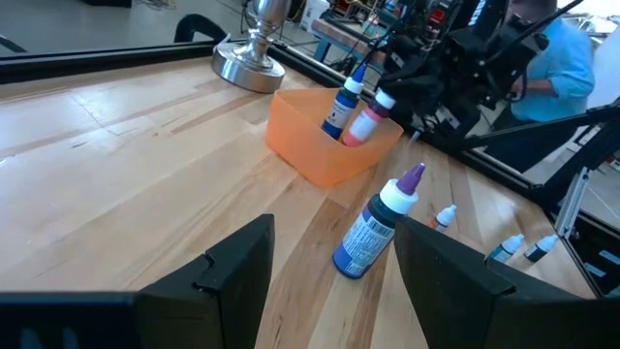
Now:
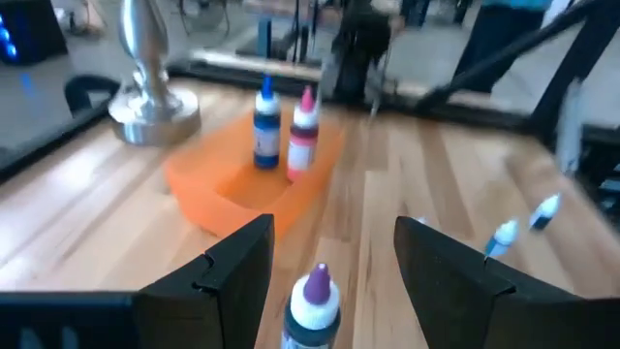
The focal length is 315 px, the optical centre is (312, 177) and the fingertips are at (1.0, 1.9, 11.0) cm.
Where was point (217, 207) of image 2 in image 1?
[305, 137]
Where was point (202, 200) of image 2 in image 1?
[294, 128]
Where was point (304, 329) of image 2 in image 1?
[389, 209]
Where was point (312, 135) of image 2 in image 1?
[383, 118]
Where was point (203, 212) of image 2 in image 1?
[286, 141]
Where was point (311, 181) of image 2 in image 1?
[367, 154]
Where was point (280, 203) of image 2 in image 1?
[349, 153]
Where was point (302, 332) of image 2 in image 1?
[387, 211]
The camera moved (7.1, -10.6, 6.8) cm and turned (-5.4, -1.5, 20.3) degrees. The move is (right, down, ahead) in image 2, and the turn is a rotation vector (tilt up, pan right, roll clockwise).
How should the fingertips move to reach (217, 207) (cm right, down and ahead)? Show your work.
In image 1: (305, 137)
Lens distortion: small
Corrected for the turn = (305, 137) rotated by (5.4, 1.5, -20.3) degrees = (294, 111)
Parallax in y = 111 − 207 = -96 px
Pixels from centre = 111 − 177 = -66 px
Depth = (focal length × move down − pixels from centre × move ahead) / parallax = (315 × (-10.6) − (-66) × 6.8) / (-96) = (-3339 − (-448.8)) / (-96) = -2890.2 / (-96) = 30.1 cm
Right of the camera = (x − centre x) × depth / focal length = (217 − 312) × 30.1 / 315 = -9.1 cm
Down from the camera = (y − centre y) × depth / focal length = (207 − 177) × 30.1 / 315 = 2.9 cm
From the fingertips = (right, down, depth) − fingertips = (-9.1, 2.9, 30.1) − (1.0, 1.9, 11.0) = (-10.1, 1.0, 19.1) cm
Would closing now pinch that exact spot? no
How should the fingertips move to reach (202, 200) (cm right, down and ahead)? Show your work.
In image 1: (294, 128)
Lens distortion: small
Corrected for the turn = (294, 128) rotated by (5.4, 1.5, -20.3) degrees = (280, 106)
Parallax in y = 106 − 200 = -94 px
Pixels from centre = 106 − 177 = -71 px
Depth = (focal length × move down − pixels from centre × move ahead) / parallax = (315 × (-10.6) − (-71) × 6.8) / (-94) = (-3339 − (-482.8)) / (-94) = -2856.2 / (-94) = 30.4 cm
Right of the camera = (x − centre x) × depth / focal length = (202 − 312) × 30.4 / 315 = -10.6 cm
Down from the camera = (y − centre y) × depth / focal length = (200 − 177) × 30.4 / 315 = 2.2 cm
From the fingertips = (right, down, depth) − fingertips = (-10.6, 2.2, 30.4) − (1.0, 1.9, 11.0) = (-11.6, 0.3, 19.4) cm
Would closing now pinch that exact spot? no
